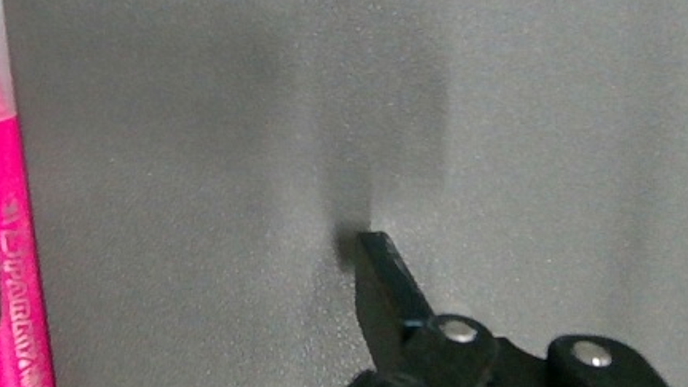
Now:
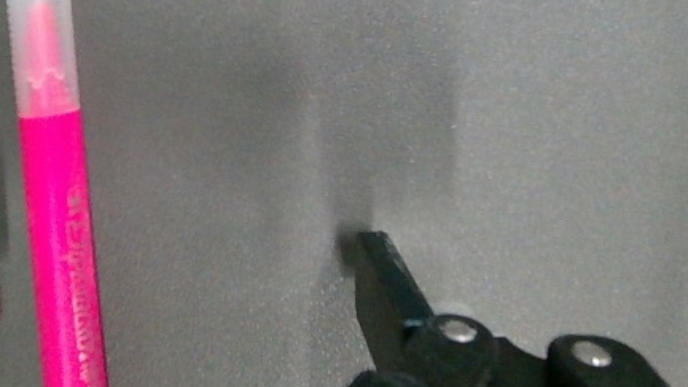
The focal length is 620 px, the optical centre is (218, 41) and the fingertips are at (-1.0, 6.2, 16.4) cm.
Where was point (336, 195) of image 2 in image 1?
[330, 192]
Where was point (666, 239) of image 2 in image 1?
[643, 228]
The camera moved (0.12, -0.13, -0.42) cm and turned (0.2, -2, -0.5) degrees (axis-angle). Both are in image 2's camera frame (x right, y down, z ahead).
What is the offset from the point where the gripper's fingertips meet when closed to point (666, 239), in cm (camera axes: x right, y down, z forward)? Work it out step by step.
In image 1: (643, 228)
Lens distortion: small
Corrected for the turn = (643, 228) rotated by (-0.2, 2, 0.5) degrees = (674, 239)
Disparity in x = 674 - 666 = 8 px, too small to triangulate
Depth ≈ 14.7 cm
Right of the camera ≈ 10.8 cm
Down from the camera ≈ 4.8 cm
Offset = (right, down, depth) - fingertips = (10.8, 4.8, 14.7) - (-1.0, 6.2, 16.4) = (11.8, -1.4, -1.7) cm
If I closed now, would that point be between the fingertips? no
